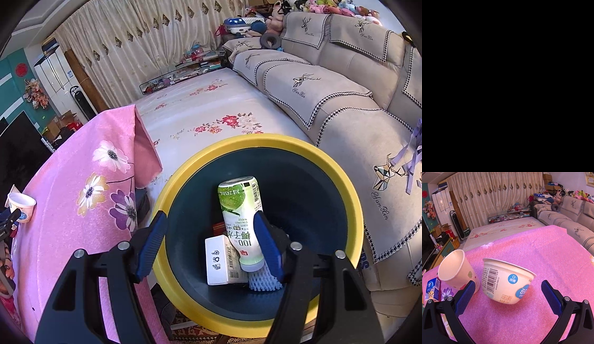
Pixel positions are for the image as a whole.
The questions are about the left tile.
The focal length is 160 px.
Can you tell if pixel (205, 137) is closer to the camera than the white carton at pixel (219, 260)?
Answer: no
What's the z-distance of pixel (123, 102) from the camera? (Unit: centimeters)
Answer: 234.8 cm
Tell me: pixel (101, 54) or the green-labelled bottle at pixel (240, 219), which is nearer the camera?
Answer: the green-labelled bottle at pixel (240, 219)
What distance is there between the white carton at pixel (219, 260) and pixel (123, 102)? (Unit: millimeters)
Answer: 2950 mm
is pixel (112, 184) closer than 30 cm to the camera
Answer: yes
